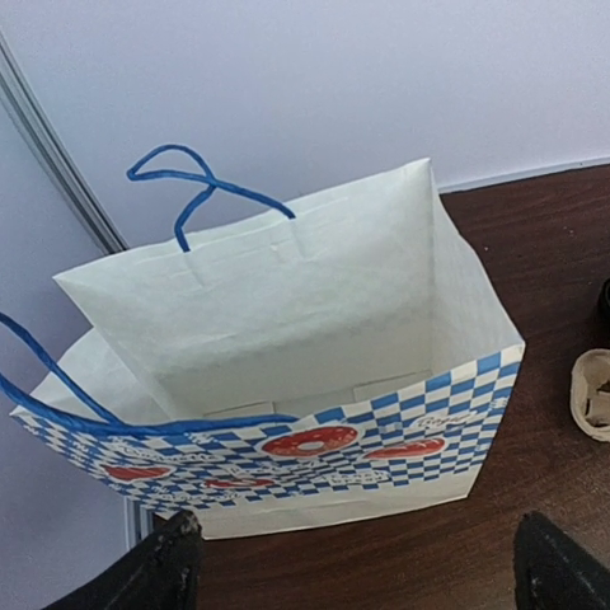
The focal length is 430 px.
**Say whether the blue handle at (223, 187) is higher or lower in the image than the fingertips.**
Higher

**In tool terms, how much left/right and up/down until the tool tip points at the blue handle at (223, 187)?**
Left 3.0 inches / up 2.4 inches

